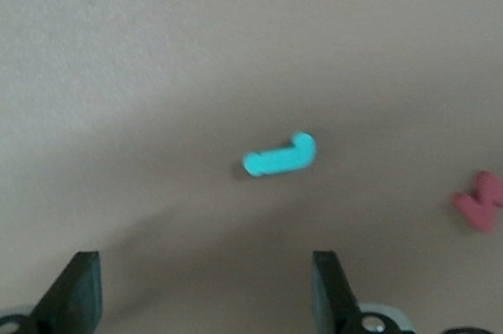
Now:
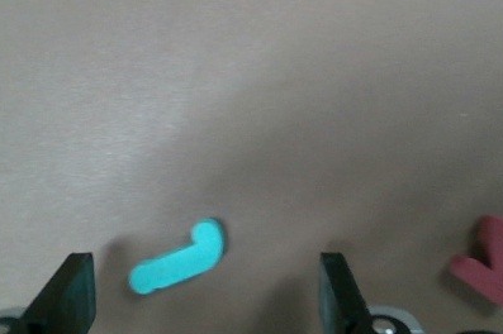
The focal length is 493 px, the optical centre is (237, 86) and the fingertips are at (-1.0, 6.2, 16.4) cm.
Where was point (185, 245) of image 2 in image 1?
[287, 146]
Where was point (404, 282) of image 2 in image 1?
[419, 204]
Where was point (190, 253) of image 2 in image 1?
[291, 153]
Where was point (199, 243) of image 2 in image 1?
[298, 147]
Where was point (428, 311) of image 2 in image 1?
[431, 225]
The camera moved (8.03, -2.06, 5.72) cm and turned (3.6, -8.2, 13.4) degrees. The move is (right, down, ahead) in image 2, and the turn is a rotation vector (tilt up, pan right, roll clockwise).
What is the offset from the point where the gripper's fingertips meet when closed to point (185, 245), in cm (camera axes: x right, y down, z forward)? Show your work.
Match in image 1: (287, 146)
Lens distortion: small
Corrected for the turn = (287, 146) rotated by (-3.6, 8.2, -13.4) degrees = (377, 157)
Disparity in x = 377 - 185 = 192 px
Pixels from centre = 377 - 237 = 140 px
Depth = (focal length * move right - pixels from centre * move ahead) / disparity = (493 * 8.03 - 140 * 5.72) / 192 = (3958.79 - 800.8) / 192 = 3157.99 / 192 = 16.4 cm
Right of the camera = (x - centre x) * depth / focal length = (185 - 237) * 16.4 / 493 = -1.7 cm
Down from the camera = (y - centre y) * depth / focal length = (245 - 86) * 16.4 / 493 = 5.3 cm
Offset = (right, down, depth) - fingertips = (-1.7, 5.3, 16.4) - (-1.0, 6.2, 16.4) = (-0.7, -0.9, 0.0) cm
Would the fingertips close on that exact spot? yes
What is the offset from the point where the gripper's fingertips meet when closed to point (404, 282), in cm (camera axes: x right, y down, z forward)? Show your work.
Match in image 1: (419, 204)
Lens distortion: small
Corrected for the turn = (419, 204) rotated by (-3.6, 8.2, -13.4) degrees = (536, 188)
Disparity in x = 536 - 404 = 132 px
Pixels from centre = 536 - 237 = 299 px
Depth = (focal length * move right - pixels from centre * move ahead) / disparity = (493 * 8.03 - 299 * 5.72) / 132 = (3958.79 - 1710.28) / 132 = 2248.51 / 132 = 17.0 cm
Right of the camera = (x - centre x) * depth / focal length = (404 - 237) * 17.0 / 493 = 5.8 cm
Down from the camera = (y - centre y) * depth / focal length = (282 - 86) * 17.0 / 493 = 6.8 cm
Offset = (right, down, depth) - fingertips = (5.8, 6.8, 17.0) - (-1.0, 6.2, 16.4) = (6.8, 0.6, 0.6) cm
Would the fingertips close on that exact spot? no
